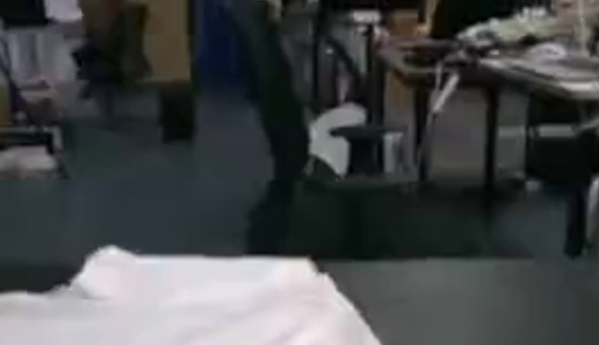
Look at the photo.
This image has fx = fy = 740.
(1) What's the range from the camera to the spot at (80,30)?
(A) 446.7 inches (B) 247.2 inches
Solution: (B)
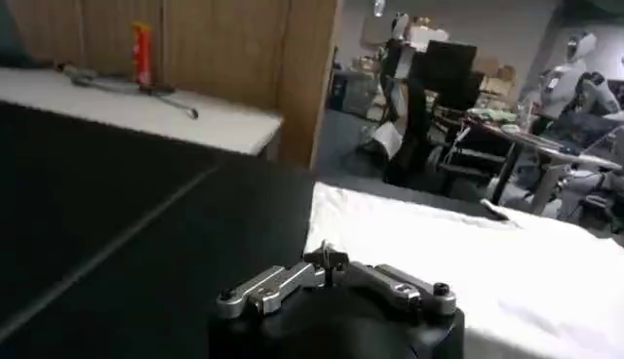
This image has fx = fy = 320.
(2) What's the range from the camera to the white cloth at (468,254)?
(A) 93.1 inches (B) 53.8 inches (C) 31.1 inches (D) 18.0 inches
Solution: (D)
